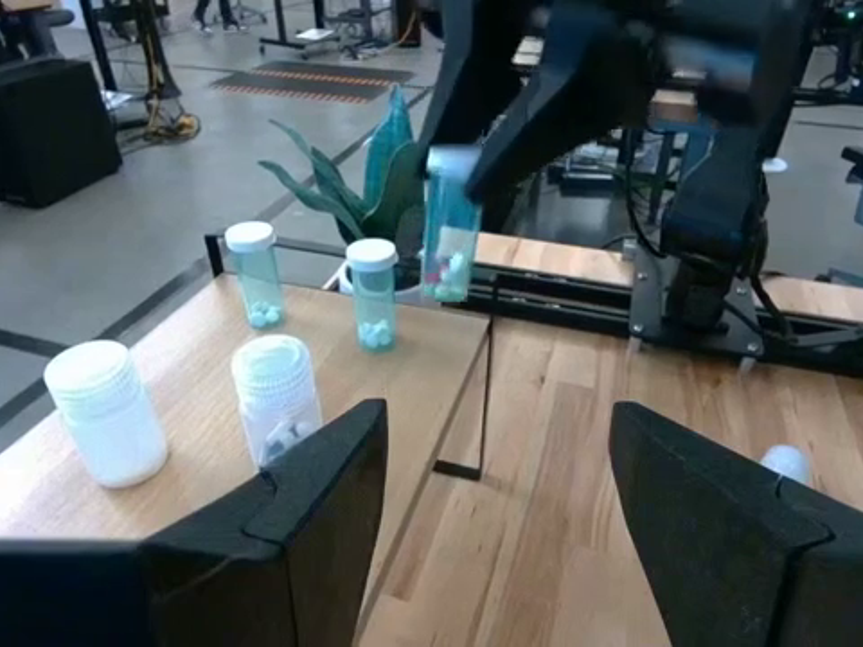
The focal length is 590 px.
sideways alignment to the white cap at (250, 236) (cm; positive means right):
-13.0
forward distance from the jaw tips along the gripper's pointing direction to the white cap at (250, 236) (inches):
9.3
